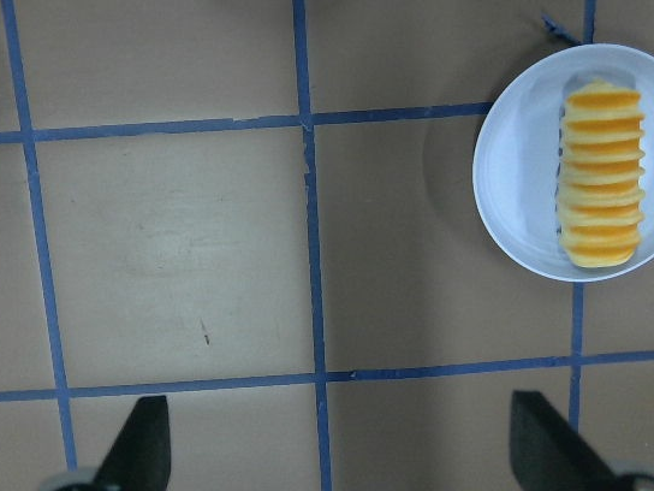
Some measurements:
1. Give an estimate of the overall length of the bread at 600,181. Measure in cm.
15.5
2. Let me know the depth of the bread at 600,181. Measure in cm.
44.6
